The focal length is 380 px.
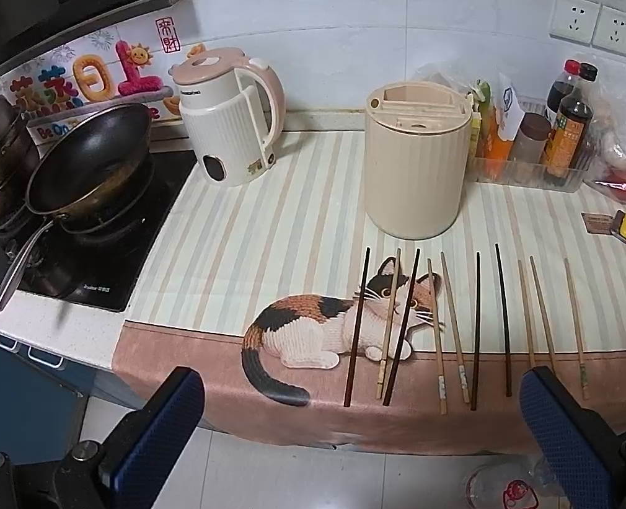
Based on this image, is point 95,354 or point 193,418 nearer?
point 193,418

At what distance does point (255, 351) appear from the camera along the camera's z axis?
0.488 metres

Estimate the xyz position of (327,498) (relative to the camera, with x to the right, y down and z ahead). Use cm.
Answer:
(2.4, 71.5, 95.4)

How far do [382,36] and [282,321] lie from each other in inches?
19.04

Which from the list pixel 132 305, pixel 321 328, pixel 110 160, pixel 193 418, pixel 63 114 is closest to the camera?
pixel 193 418

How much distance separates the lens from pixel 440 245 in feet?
1.779

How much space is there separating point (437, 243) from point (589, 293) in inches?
9.92

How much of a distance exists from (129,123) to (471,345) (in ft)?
2.338

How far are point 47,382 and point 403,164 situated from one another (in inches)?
50.91

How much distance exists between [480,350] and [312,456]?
0.802 meters

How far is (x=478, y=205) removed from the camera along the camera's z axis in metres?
0.578

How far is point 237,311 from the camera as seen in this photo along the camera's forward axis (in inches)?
20.77

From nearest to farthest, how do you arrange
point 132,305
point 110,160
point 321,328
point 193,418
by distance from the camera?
point 193,418 < point 321,328 < point 132,305 < point 110,160

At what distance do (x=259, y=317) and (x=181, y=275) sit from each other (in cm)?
15.6

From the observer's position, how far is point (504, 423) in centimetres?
40.4

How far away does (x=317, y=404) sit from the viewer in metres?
0.436

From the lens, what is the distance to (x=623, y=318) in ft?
1.371

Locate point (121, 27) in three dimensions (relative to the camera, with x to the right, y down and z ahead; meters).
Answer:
(-0.393, -0.442, 0.585)

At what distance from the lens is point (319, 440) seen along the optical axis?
0.536 meters

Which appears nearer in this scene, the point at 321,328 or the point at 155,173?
the point at 321,328

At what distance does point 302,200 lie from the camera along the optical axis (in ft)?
2.075

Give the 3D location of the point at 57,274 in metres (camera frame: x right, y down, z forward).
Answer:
(-0.491, 0.037, 0.605)

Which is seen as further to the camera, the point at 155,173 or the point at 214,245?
the point at 155,173
